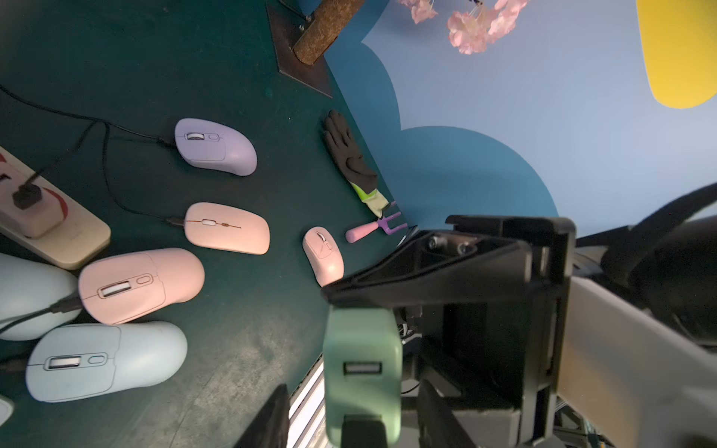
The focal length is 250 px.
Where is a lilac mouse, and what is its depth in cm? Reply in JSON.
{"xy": [217, 148], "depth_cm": 33.0}
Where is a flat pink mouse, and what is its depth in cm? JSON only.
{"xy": [229, 229], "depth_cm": 32.6}
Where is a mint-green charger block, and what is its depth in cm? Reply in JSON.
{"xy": [362, 349], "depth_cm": 8.4}
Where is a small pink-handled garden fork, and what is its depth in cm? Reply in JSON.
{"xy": [370, 227], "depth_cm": 55.7}
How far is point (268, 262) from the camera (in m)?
0.38
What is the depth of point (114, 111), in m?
0.28
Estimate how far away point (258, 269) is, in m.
0.37
